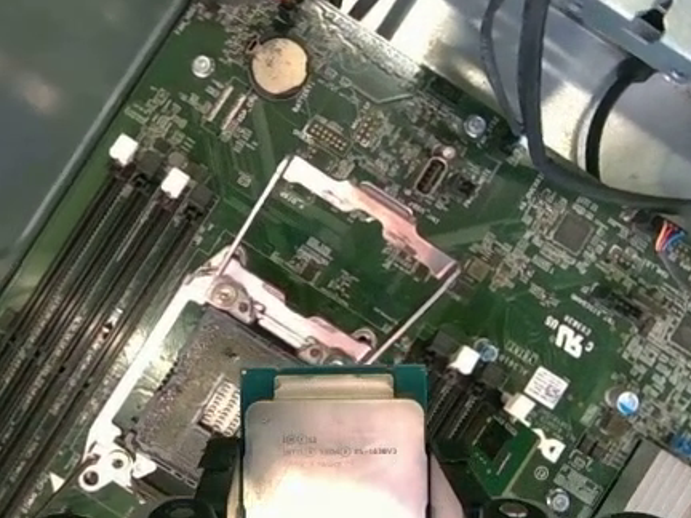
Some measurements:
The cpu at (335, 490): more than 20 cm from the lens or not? Nope.
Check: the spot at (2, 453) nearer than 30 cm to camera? Yep.
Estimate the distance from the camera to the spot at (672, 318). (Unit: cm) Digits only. 24.5
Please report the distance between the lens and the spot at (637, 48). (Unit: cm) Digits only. 16.2
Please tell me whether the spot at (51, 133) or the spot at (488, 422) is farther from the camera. spot at (488, 422)
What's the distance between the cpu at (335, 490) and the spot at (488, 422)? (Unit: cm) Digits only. 9.3
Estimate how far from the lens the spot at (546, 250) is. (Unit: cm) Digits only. 23.8
